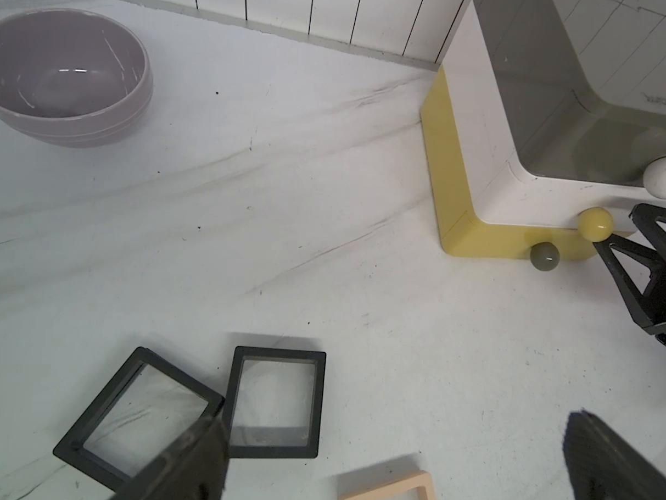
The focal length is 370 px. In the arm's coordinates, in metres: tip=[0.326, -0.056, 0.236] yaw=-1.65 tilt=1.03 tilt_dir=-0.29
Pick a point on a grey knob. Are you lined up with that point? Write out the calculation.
Grey knob: pixel (544, 256)
Where the gripper would land if it went straight down: (292, 442)
Error right in the picture ≈ 0.226 m
Error up in the picture ≈ 0.151 m
Picture right, in the arm's axes = (cos(yaw), sin(yaw)) = (cos(-1.65), sin(-1.65)) = (-0.079, -0.997)
Picture up, in the arm's axes = (-sin(yaw), cos(yaw)) = (0.997, -0.079)
Move = error right * picture right + error up * picture up = 0.226 * (-0.079, -0.997) + 0.151 * (0.997, -0.079) = (0.133, -0.237) m
Target = tip + move = (0.326, -0.056) + (0.133, -0.237) = (0.459, -0.293) m
Length of the move = sqrt(0.133^2 + (-0.237)^2) = 0.272 m
Lined up (within 0.02 m)? 0.272 >= 0.02, so no
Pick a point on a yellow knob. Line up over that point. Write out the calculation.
Yellow knob: pixel (595, 220)
Where the gripper would land if it went straight down: (292, 442)
Error right in the picture ≈ 0.220 m
Error up in the picture ≈ 0.151 m
Picture right, in the arm's axes = (cos(yaw), sin(yaw)) = (cos(-1.65), sin(-1.65)) = (-0.079, -0.997)
Picture up, in the arm's axes = (-sin(yaw), cos(yaw)) = (0.997, -0.079)
Move = error right * picture right + error up * picture up = 0.220 * (-0.079, -0.997) + 0.151 * (0.997, -0.079) = (0.133, -0.231) m
Target = tip + move = (0.326, -0.056) + (0.133, -0.231) = (0.459, -0.287) m
Length of the move = sqrt(0.133^2 + (-0.231)^2) = 0.267 m
Already lined up (within 0.02 m)? 0.267 >= 0.02, so no
